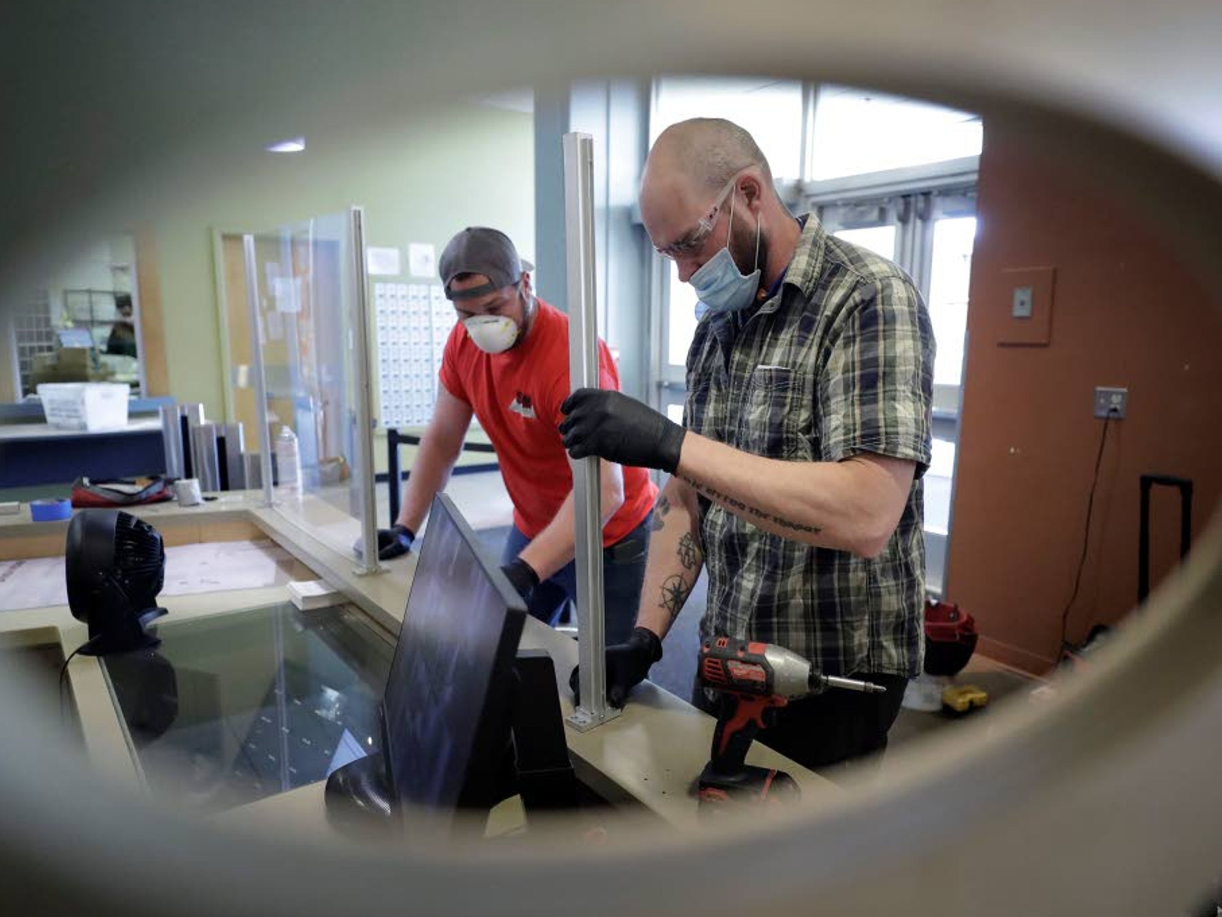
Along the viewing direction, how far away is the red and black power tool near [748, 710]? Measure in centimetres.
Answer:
112.2 centimetres
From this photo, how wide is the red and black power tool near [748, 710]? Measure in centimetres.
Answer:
19.4 centimetres
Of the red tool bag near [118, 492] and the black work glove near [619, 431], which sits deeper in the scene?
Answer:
The red tool bag
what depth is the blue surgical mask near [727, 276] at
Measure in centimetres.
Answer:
140.0 centimetres
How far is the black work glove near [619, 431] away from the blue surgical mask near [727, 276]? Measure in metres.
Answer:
0.342 metres
